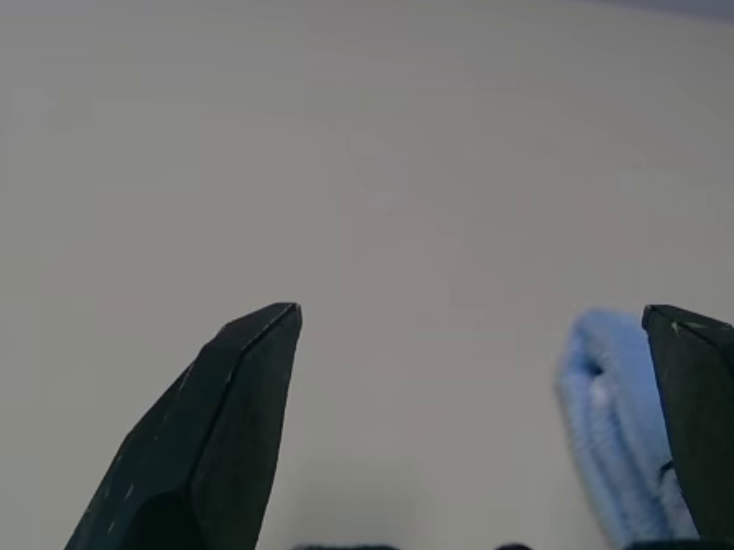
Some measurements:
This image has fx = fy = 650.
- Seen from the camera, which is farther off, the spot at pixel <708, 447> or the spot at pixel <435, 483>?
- the spot at pixel <435, 483>
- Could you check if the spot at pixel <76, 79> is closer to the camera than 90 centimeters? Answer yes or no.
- yes
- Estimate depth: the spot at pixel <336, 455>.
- 19.4 centimeters
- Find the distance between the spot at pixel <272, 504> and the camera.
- 17.9 centimeters
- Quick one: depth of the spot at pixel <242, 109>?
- 42.2 centimeters
